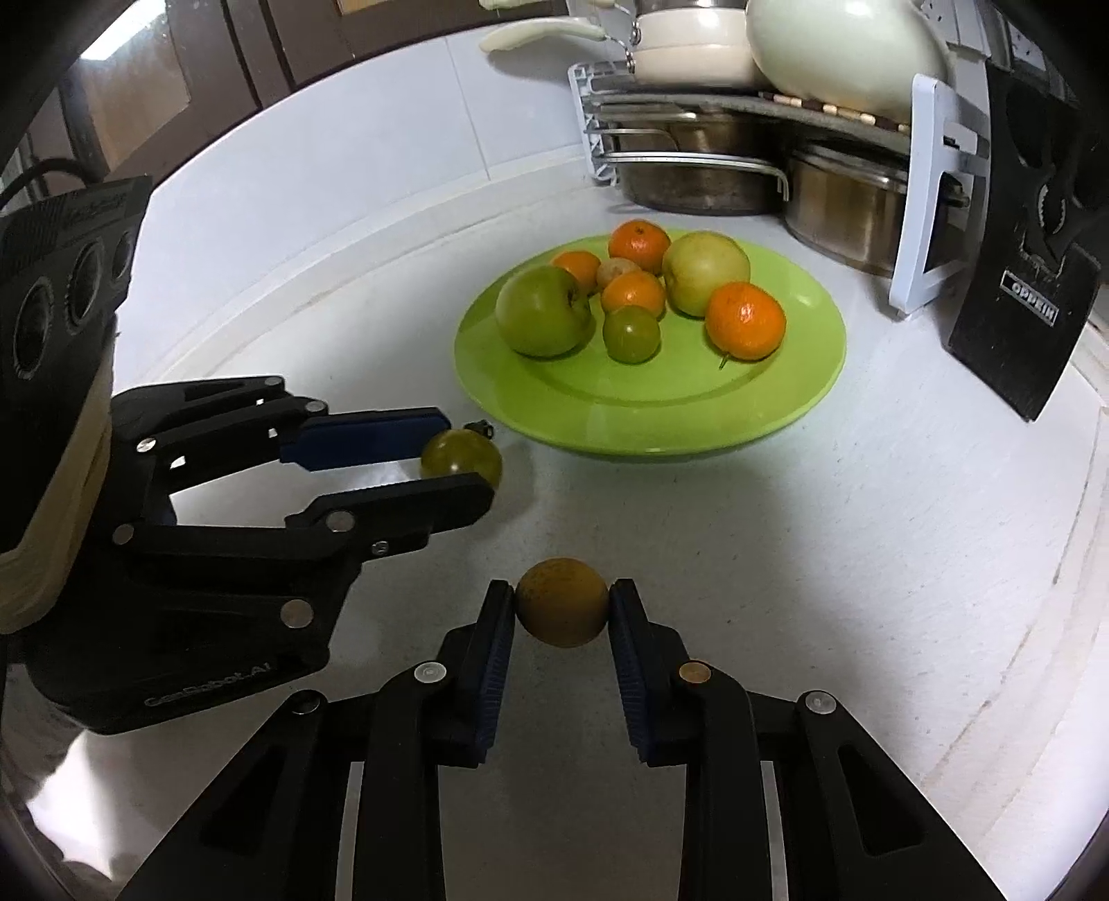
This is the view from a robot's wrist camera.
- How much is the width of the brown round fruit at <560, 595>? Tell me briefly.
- Somewhere near 0.024 metres.
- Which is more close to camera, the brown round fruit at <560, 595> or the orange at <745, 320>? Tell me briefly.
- It's the brown round fruit.
